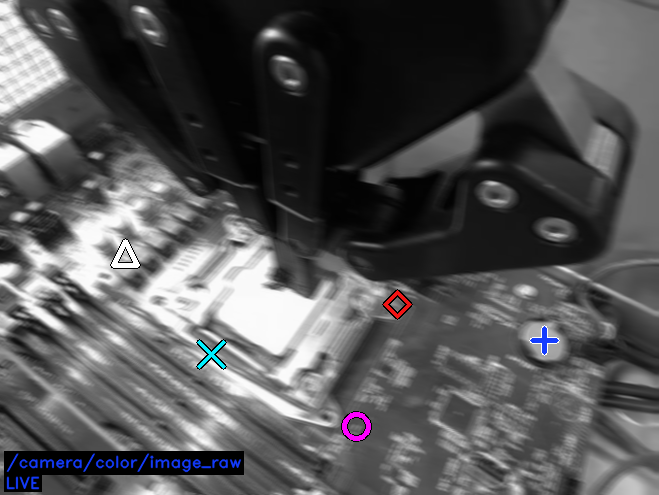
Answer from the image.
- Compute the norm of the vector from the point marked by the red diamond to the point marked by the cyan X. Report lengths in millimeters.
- 88 mm
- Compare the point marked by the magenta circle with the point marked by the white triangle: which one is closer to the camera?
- the point marked by the magenta circle
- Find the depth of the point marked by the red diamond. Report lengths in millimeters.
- 195 mm
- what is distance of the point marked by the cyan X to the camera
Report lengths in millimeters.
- 178 mm
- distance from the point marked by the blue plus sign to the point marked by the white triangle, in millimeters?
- 205 mm
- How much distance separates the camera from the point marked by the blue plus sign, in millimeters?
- 183 mm
